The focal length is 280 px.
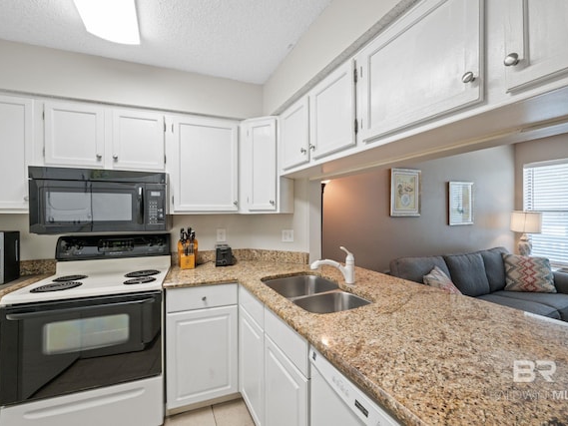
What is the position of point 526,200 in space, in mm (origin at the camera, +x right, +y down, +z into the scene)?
(3869, -205, 4282)

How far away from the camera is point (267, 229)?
8.76 feet

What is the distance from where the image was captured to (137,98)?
2.21 m

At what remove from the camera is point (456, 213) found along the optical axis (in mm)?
3858

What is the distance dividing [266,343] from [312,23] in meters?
1.93

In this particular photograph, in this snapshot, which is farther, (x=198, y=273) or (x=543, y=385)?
(x=198, y=273)

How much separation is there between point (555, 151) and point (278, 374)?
497 centimetres

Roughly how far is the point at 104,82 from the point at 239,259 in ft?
5.88

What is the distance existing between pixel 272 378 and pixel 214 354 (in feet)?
2.22

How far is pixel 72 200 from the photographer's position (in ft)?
6.47

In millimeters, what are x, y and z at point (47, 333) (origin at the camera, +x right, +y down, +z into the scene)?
(-1333, 683, 1616)

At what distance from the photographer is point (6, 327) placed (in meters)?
1.57

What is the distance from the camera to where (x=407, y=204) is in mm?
3486

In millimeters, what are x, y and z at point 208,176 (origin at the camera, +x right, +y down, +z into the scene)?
(-630, -308, 2345)

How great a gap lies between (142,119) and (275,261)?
1.61m

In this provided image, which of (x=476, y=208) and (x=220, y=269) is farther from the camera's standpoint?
(x=476, y=208)

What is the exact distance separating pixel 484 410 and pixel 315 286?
147 centimetres

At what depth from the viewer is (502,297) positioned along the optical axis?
318cm

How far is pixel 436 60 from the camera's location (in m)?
0.94

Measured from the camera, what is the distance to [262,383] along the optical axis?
1566 millimetres

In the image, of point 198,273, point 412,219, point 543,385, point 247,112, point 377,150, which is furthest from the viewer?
point 412,219

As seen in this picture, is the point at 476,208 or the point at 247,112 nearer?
the point at 247,112

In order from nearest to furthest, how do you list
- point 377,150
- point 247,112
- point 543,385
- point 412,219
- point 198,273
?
point 543,385
point 377,150
point 198,273
point 247,112
point 412,219
